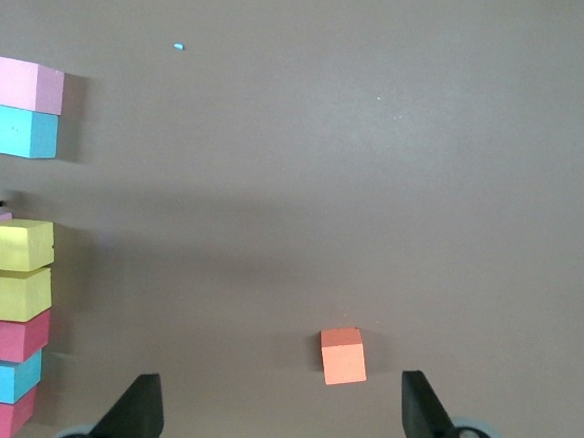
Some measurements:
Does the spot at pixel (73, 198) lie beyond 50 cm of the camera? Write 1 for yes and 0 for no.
1
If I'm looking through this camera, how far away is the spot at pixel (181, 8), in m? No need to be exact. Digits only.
0.57
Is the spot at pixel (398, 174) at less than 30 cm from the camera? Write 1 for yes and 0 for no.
0
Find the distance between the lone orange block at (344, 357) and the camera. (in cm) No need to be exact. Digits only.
58
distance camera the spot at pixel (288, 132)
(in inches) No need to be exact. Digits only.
23
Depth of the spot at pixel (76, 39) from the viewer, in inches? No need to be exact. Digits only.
23
